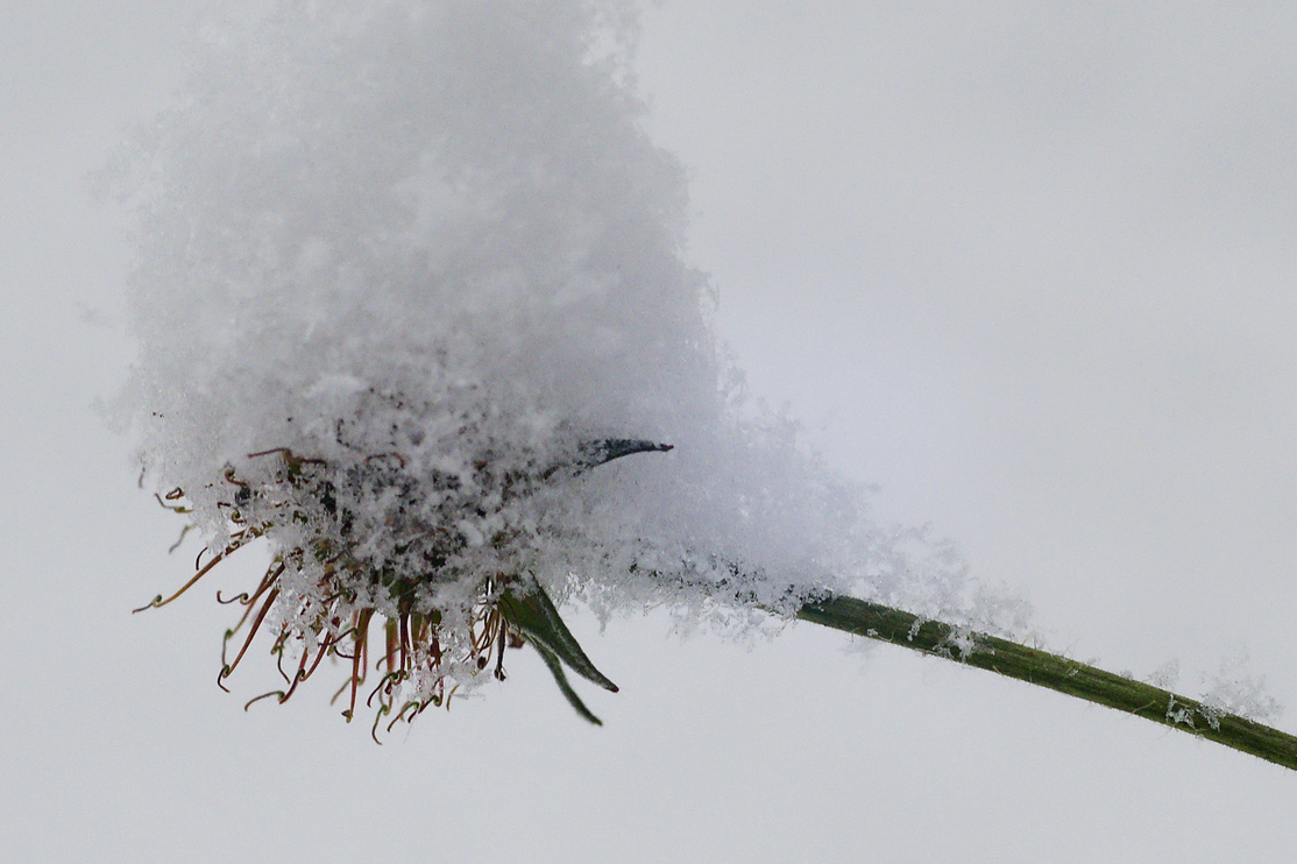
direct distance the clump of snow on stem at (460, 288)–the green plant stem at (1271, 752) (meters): 0.040
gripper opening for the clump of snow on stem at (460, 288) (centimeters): 2.5
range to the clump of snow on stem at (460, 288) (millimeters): 55
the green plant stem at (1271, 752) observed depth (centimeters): 5.8
